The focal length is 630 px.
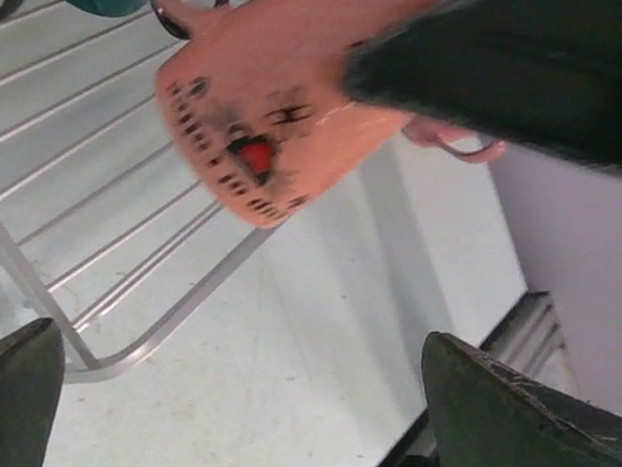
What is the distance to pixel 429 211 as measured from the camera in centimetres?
67.7

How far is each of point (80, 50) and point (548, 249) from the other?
66.6 cm

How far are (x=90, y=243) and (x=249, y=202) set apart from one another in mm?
197

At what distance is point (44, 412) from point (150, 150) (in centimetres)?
30.0

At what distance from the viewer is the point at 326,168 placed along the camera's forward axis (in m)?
0.200

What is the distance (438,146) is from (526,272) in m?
0.312

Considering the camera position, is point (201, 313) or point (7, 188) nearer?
point (7, 188)

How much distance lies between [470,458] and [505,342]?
0.680 metres

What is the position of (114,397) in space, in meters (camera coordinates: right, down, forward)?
(-0.117, 0.097, 0.354)

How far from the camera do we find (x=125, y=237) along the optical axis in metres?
0.380

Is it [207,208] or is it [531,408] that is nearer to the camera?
[531,408]

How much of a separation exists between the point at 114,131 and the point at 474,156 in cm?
35.1

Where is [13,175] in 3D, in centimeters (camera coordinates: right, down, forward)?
(-16.5, -3.2, 33.3)

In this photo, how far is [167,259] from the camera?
0.404m

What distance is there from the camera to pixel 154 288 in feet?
1.287

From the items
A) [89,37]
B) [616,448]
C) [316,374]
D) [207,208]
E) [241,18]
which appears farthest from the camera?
[316,374]

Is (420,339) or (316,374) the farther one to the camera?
(420,339)

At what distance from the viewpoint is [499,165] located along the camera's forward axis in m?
0.840

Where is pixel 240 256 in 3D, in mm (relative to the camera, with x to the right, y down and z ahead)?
(-38, 13, 328)

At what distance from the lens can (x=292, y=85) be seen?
186 millimetres

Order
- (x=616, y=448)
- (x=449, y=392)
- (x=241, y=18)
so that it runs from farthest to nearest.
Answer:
(x=241, y=18) > (x=449, y=392) > (x=616, y=448)

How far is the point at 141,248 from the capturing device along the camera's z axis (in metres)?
0.390

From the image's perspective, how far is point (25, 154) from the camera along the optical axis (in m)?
0.340
